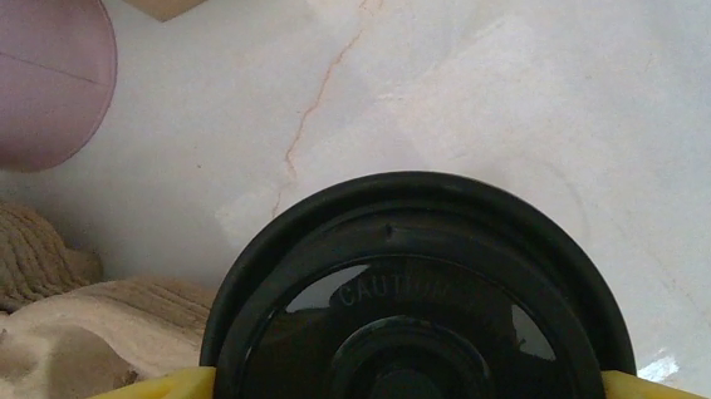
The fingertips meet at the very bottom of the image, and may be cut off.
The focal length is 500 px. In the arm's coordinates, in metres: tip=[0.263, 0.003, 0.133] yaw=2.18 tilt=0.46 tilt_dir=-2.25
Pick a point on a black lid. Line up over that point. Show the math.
Black lid: pixel (415, 331)
Where the gripper would land: (406, 394)
Gap right in the image: about 0.003 m
Gap up in the image: about 0.016 m
Image right, in the arm's axes = (cos(yaw), sin(yaw)) = (cos(2.18), sin(2.18)) = (-0.572, 0.820)
Image up, in the arm's axes = (-sin(yaw), cos(yaw)) = (-0.820, -0.572)
Move = gap right * image right + gap up * image up = 0.003 * (-0.572, 0.820) + 0.016 * (-0.820, -0.572) = (-0.015, -0.007) m
New position = tip + move = (0.263, 0.003) + (-0.015, -0.007) = (0.248, -0.004) m
Distance to move = sqrt((-0.015)^2 + (-0.007)^2) = 0.017 m
Lined up before the move (within 0.02 m)? 0.017 < 0.02, so yes
